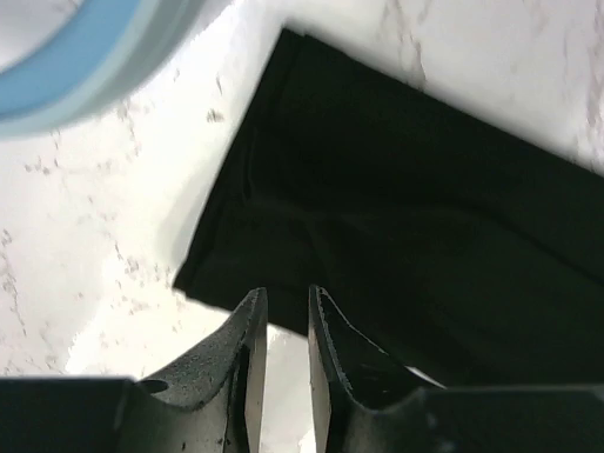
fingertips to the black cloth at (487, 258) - 0.173 m.
